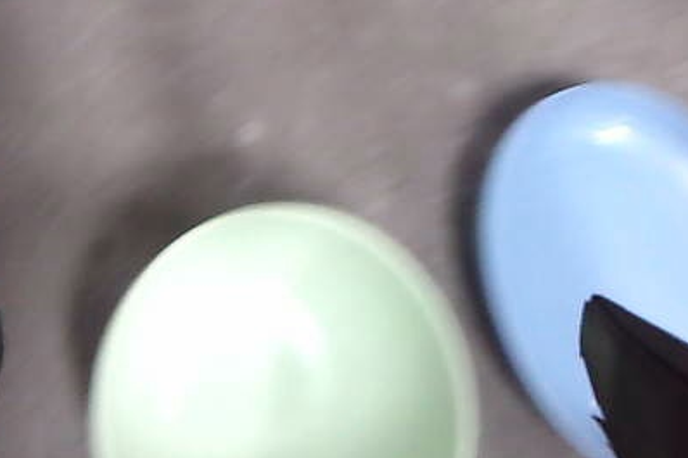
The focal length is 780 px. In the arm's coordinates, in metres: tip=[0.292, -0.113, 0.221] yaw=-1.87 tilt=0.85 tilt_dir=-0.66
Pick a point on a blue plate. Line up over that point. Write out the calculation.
Blue plate: pixel (617, 197)
Where the gripper would land: (102, 420)
Offset right in the picture: about 0.254 m
Offset up in the picture: about 0.115 m
Picture right, in the arm's axes = (cos(yaw), sin(yaw)) = (cos(-1.87), sin(-1.87)) = (-0.295, -0.956)
Picture up, in the arm's axes = (-sin(yaw), cos(yaw)) = (0.956, -0.295)
Move = offset right * picture right + offset up * picture up = 0.254 * (-0.295, -0.956) + 0.115 * (0.956, -0.295) = (0.035, -0.277) m
Target = tip + move = (0.292, -0.113) + (0.035, -0.277) = (0.327, -0.390) m
Distance to move = sqrt(0.035^2 + (-0.277)^2) = 0.279 m
Lined up before moving (within 0.02 m)? 0.279 >= 0.02, so no
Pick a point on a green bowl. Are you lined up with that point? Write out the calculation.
Green bowl: pixel (284, 401)
Where the gripper would land: (102, 420)
Offset right in the picture: about 0.072 m
Offset up in the picture: about 0.009 m
Picture right, in the arm's axes = (cos(yaw), sin(yaw)) = (cos(-1.87), sin(-1.87)) = (-0.295, -0.956)
Picture up, in the arm's axes = (-sin(yaw), cos(yaw)) = (0.956, -0.295)
Move = offset right * picture right + offset up * picture up = 0.072 * (-0.295, -0.956) + 0.009 * (0.956, -0.295) = (-0.013, -0.071) m
Target = tip + move = (0.292, -0.113) + (-0.013, -0.071) = (0.279, -0.184) m
Distance to move = sqrt((-0.013)^2 + (-0.071)^2) = 0.072 m
Lined up (within 0.02 m)? 0.072 >= 0.02, so no
